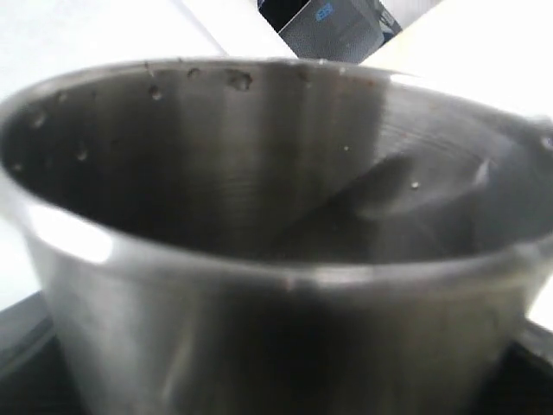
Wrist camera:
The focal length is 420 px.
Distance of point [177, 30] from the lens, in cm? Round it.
68
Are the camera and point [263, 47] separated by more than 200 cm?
no
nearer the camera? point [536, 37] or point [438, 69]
point [536, 37]
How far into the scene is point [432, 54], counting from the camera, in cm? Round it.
65
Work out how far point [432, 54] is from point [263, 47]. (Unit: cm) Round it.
30
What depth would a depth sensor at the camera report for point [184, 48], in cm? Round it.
67
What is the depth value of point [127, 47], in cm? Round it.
59
